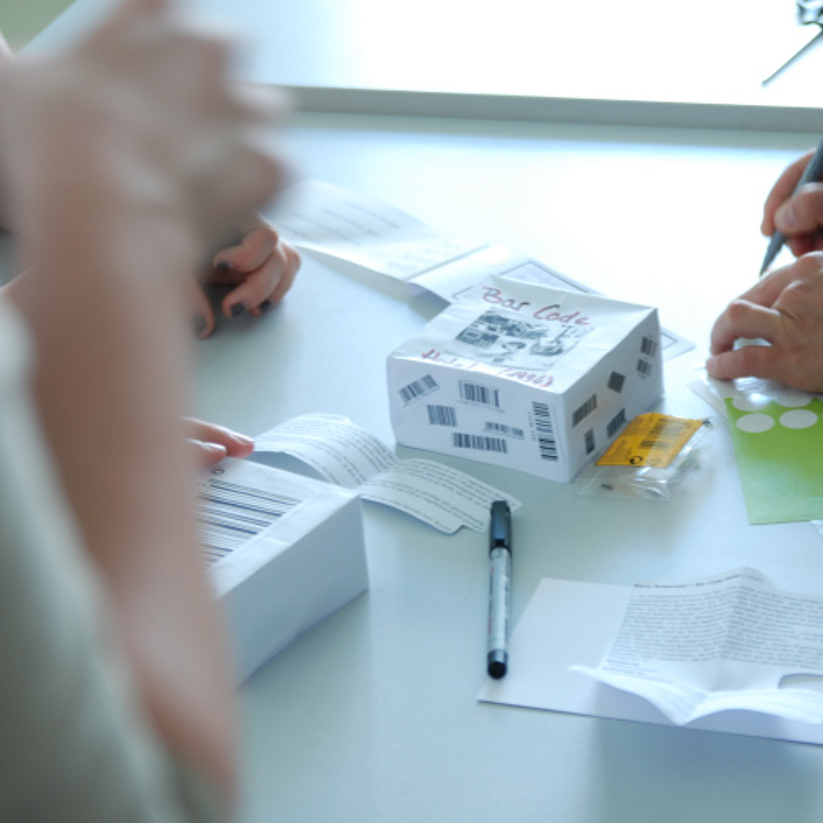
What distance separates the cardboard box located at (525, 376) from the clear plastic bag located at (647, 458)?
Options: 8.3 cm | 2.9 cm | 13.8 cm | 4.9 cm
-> 8.3 cm
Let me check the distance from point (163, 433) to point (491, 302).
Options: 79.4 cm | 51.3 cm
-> 51.3 cm
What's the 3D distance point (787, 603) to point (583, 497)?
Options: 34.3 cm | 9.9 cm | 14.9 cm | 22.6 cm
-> 14.9 cm
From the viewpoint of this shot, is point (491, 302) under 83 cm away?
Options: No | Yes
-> No
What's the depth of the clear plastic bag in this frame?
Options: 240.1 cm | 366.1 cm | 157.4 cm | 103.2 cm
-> 103.2 cm
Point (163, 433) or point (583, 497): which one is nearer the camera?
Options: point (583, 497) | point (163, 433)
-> point (163, 433)
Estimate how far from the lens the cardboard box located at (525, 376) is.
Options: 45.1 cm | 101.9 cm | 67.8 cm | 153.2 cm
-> 101.9 cm
